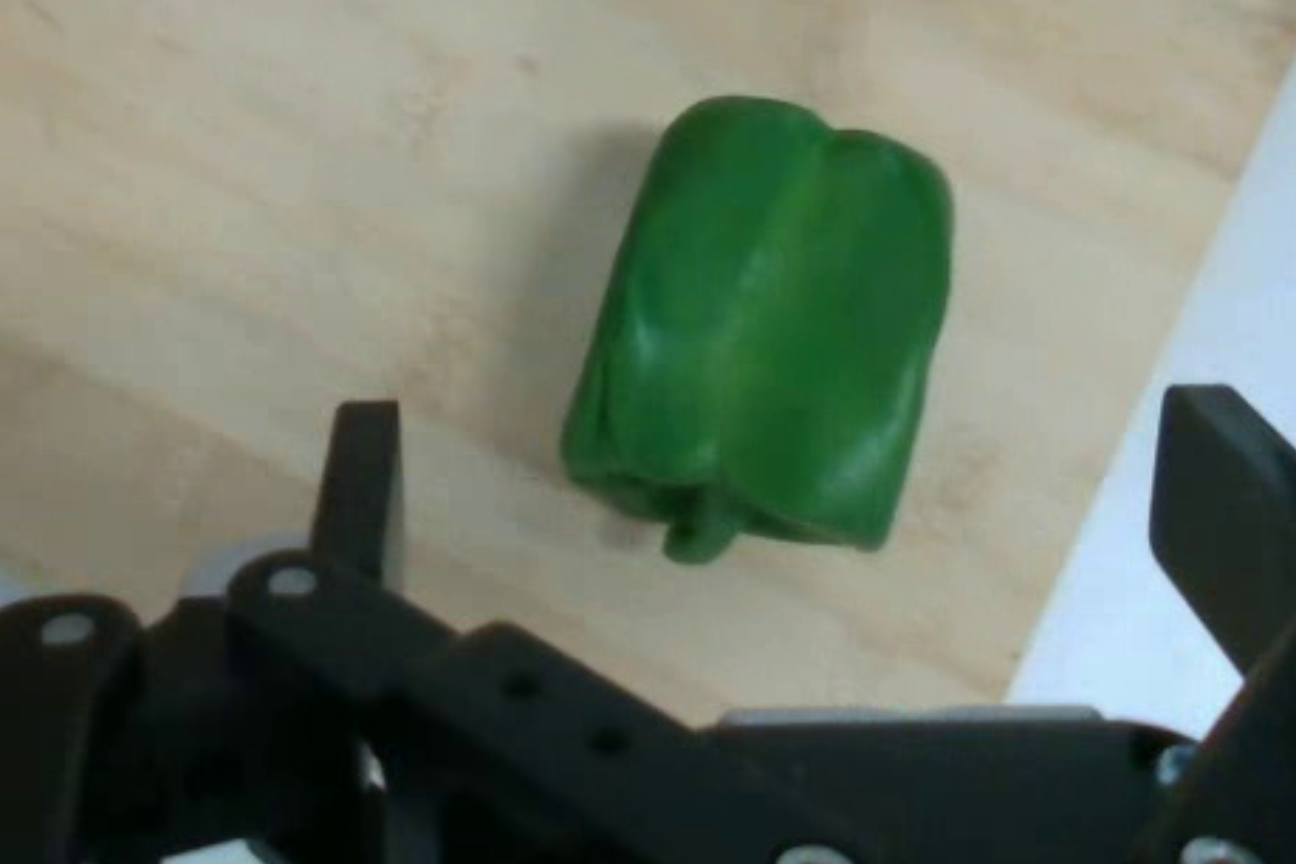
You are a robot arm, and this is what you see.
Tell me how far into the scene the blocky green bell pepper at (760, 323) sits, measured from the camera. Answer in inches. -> 12 in
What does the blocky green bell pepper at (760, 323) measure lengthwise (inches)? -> 3 in
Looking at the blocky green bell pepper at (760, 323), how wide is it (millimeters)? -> 59 mm
